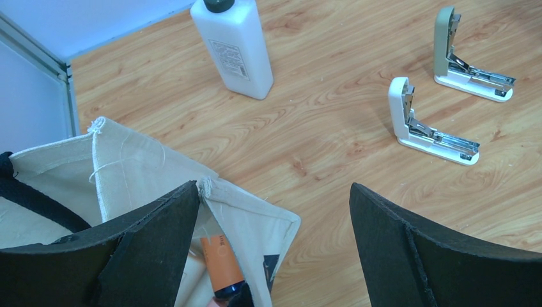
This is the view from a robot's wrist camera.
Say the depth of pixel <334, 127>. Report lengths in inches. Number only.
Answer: 16.7
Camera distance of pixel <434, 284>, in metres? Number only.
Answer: 0.071
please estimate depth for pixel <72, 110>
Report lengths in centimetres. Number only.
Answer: 55.0
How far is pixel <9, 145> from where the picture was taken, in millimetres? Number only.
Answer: 403
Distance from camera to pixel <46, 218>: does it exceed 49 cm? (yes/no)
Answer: No
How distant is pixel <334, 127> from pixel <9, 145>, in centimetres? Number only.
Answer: 48.5
